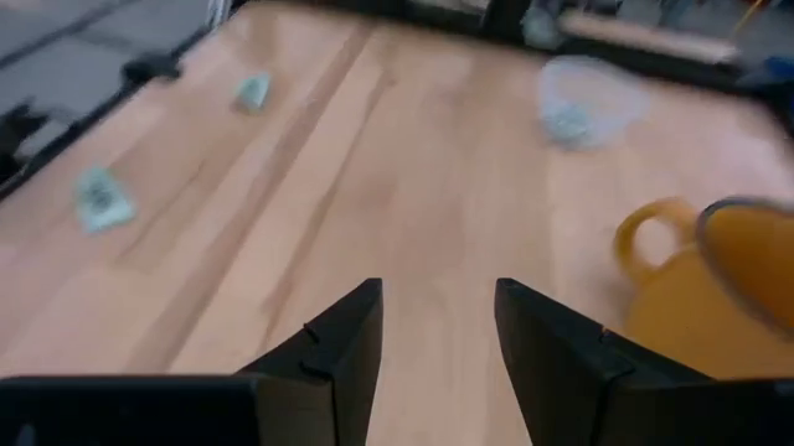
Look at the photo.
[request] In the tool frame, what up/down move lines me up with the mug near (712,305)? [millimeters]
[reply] Move 58 mm down.
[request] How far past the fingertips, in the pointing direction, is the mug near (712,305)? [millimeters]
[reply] The mug near (712,305): 86 mm.
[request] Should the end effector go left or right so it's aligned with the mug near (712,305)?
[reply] Right, no doubt.
